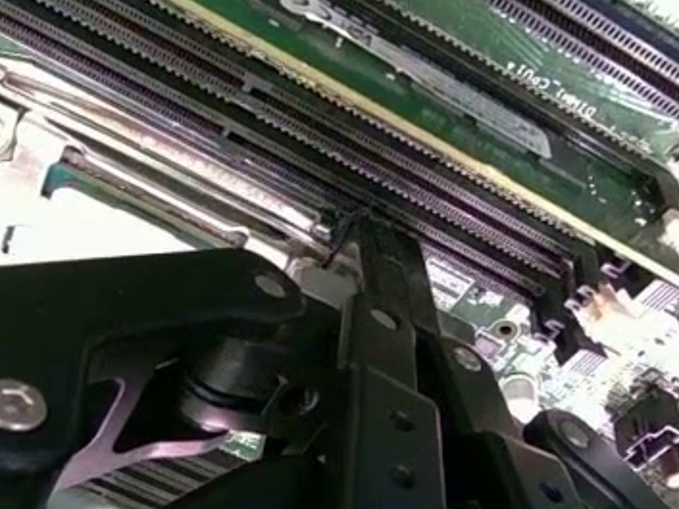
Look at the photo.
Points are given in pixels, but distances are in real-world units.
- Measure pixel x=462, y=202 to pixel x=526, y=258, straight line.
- About 2.0 cm, straight-line.
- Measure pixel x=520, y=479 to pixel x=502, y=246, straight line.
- About 7.2 cm, straight-line.
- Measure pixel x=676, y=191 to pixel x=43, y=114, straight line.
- About 11.8 cm, straight-line.
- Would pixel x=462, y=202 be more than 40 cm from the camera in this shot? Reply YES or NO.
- NO
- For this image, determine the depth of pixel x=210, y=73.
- It's roughly 14.0 cm from the lens.
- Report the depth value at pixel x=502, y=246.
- About 15.7 cm from the camera.
